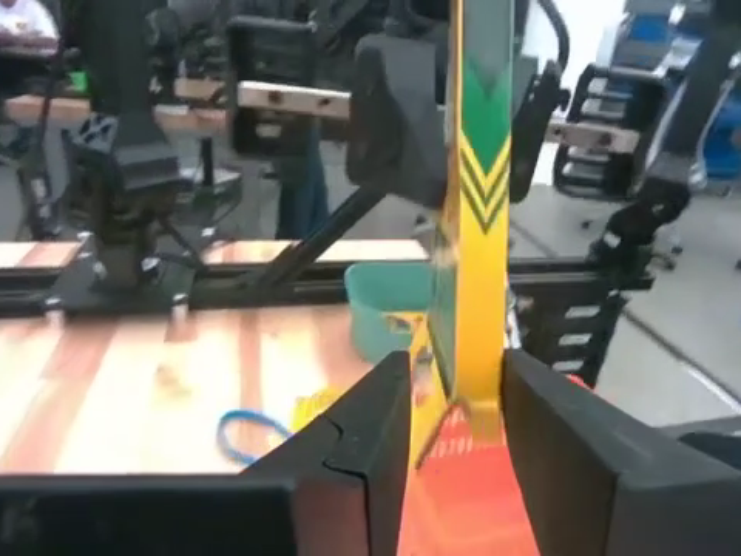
> In the approach direction, what's the distance between the fingertips and the teal bin at (x=388, y=286)?
39.5cm from the fingertips.
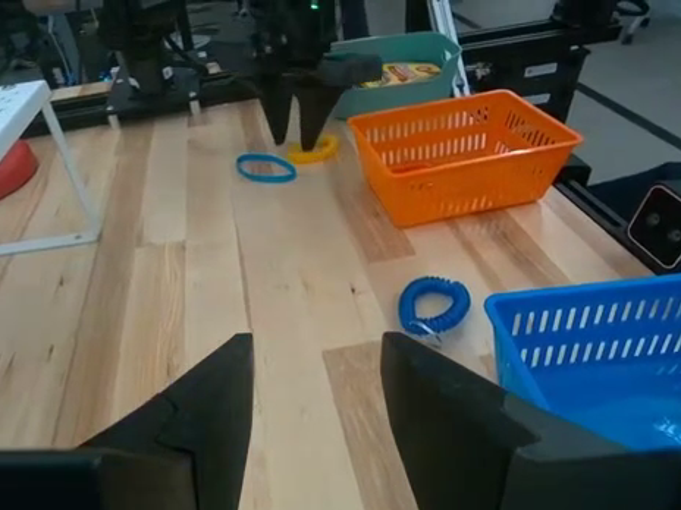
> In the approach direction, what's the distance between the fingertips and the blue basket at (x=620, y=352)?
12.8cm from the fingertips.
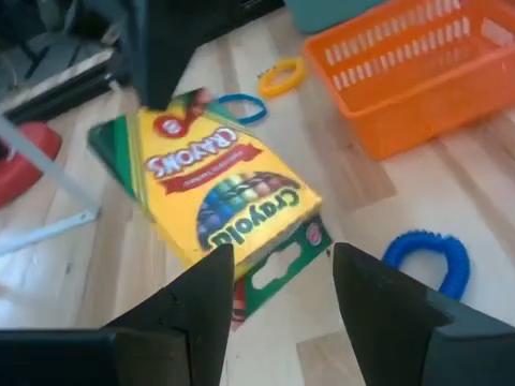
> In the approach direction, what's the distance between the fingertips and the orange basket at (x=430, y=63)?
21.6cm from the fingertips.
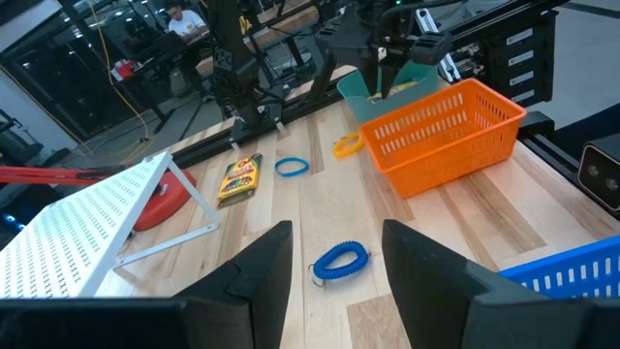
> In the approach direction, what's the distance between the fingertips and the orange basket at (x=468, y=140)?
20.7cm from the fingertips.
